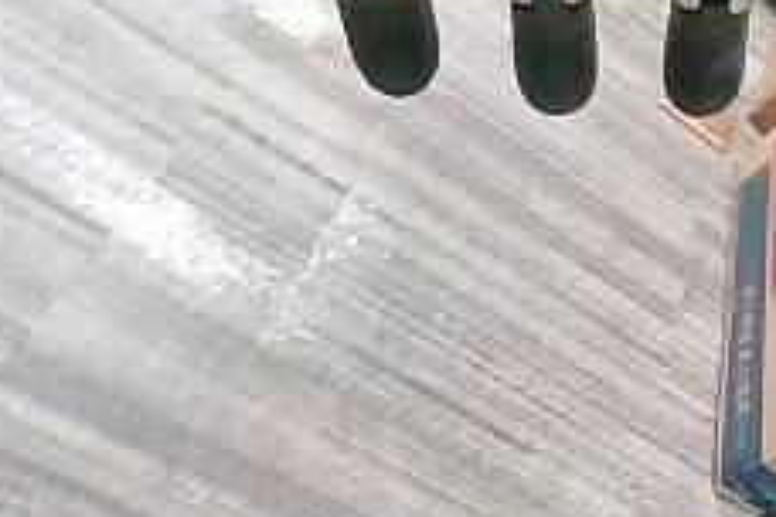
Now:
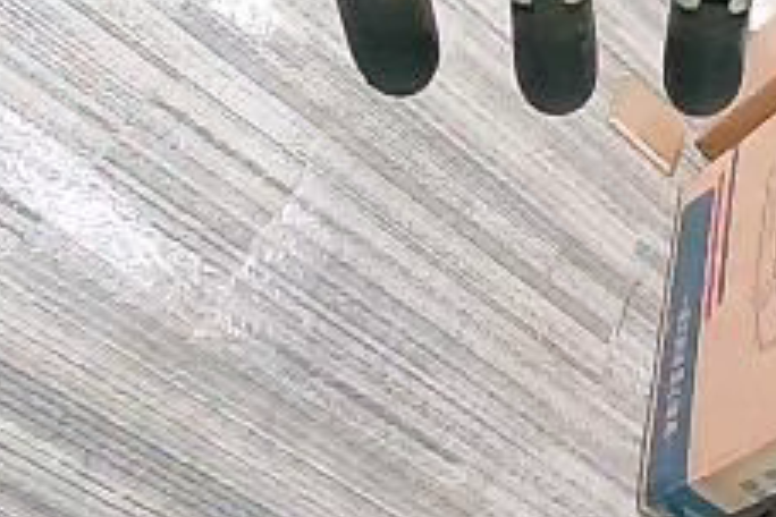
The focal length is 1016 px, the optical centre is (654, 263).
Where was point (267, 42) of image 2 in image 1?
[314, 45]
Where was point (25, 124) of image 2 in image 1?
[85, 140]
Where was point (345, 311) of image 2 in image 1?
[409, 306]
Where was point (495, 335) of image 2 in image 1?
[559, 322]
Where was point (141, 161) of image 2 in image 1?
[199, 170]
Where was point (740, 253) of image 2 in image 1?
out of view
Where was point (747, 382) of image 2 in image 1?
out of view
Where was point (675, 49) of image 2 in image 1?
on the gripper
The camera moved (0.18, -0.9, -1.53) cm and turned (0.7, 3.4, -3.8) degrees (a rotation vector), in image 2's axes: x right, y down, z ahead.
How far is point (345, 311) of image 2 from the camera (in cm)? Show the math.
Match in image 1: (409, 306)
Lens distortion: small
Corrected for the turn = (409, 306) rotated by (-0.7, -3.4, 3.8) degrees = (341, 301)
Disparity in y = 301 - 311 = -10 px
Pixels from centre = 301 - 263 = 38 px
Depth = (focal length × move down - pixels from centre × move ahead) / disparity = (1016 × (-0.9) - 38 × (-1.53)) / (-10) = (-914.4 - (-58.14)) / (-10) = -856.26 / (-10) = 85.6 cm
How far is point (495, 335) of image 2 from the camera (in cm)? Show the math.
Match in image 1: (559, 322)
Lens distortion: small
Corrected for the turn = (559, 322) rotated by (-0.7, -3.4, 3.8) degrees = (494, 326)
Disparity in y = 326 - 335 = -9 px, too small to triangulate
Depth ≈ 94.1 cm
